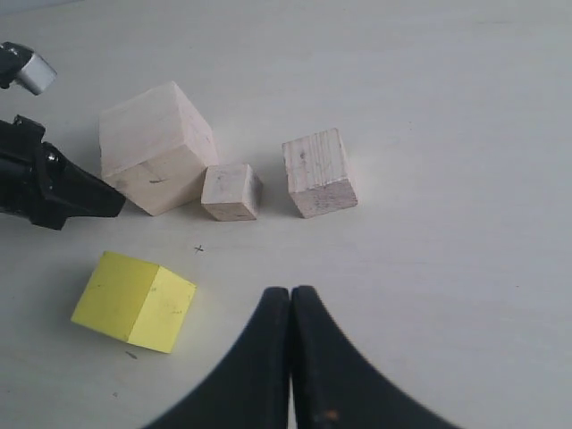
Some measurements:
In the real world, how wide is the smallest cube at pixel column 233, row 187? 0.054 meters
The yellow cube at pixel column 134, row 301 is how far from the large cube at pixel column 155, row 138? 0.136 meters
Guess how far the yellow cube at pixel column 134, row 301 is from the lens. 0.335 meters
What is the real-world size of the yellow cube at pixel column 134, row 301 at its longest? 0.083 meters
